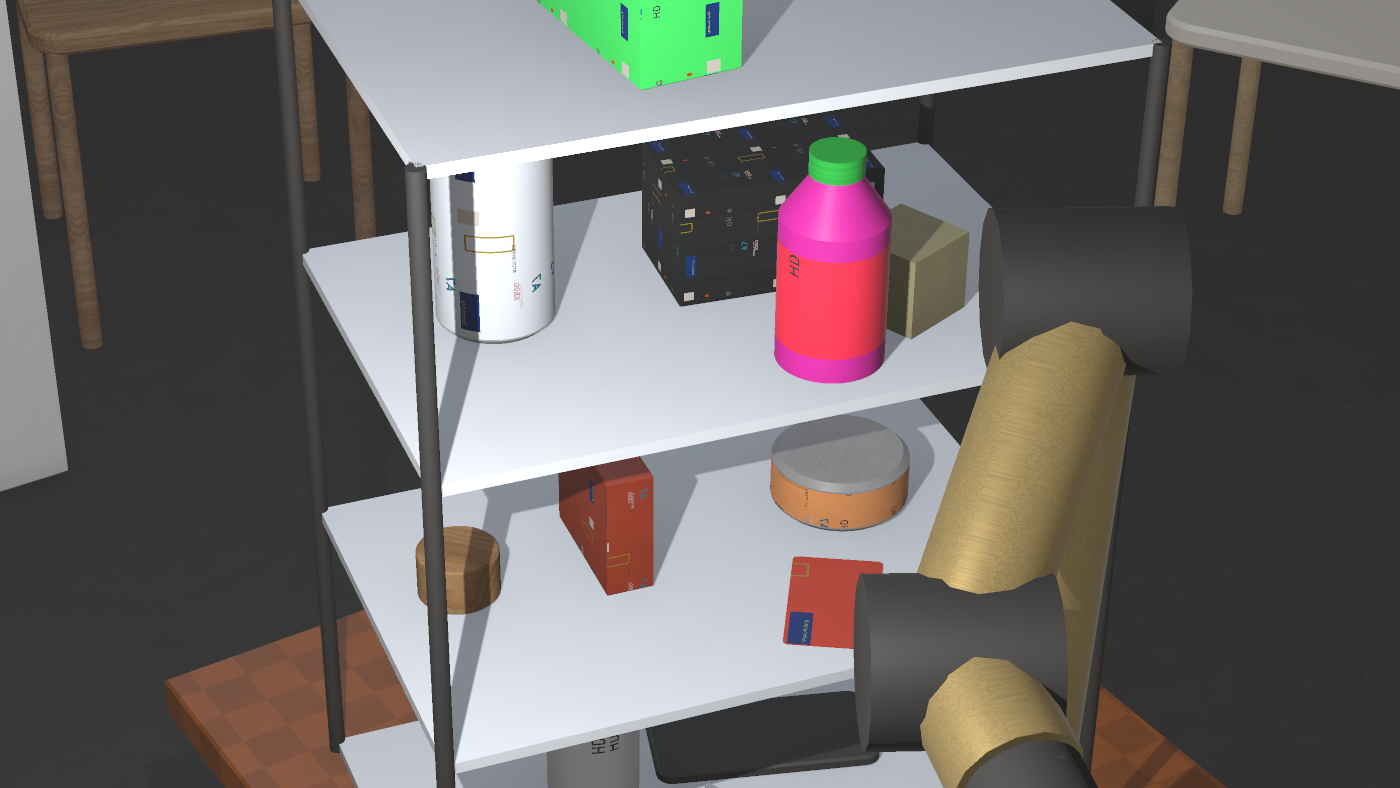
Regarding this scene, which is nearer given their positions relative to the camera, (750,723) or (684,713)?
(684,713)

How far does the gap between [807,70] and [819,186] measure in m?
0.074

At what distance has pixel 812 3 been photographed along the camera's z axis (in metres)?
1.460

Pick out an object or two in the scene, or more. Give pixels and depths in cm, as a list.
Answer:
- can (494, 251): 147.7 cm

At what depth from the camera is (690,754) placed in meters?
1.770

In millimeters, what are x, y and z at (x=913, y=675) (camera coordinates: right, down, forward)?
(91, 120, 1179)

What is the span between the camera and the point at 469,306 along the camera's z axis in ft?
4.913

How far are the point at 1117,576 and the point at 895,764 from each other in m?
1.557

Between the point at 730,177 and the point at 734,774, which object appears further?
the point at 734,774

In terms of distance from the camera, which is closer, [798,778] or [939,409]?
[798,778]

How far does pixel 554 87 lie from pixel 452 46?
0.071m

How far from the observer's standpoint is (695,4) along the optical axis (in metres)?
1.359

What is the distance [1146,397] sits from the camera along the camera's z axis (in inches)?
142.80

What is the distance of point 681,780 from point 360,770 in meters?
0.205

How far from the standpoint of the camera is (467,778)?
5.776ft

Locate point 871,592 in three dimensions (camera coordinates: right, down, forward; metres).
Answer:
(0.074, 0.086, 1.197)

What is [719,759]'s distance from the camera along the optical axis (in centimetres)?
176.6

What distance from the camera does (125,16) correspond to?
137.87 inches
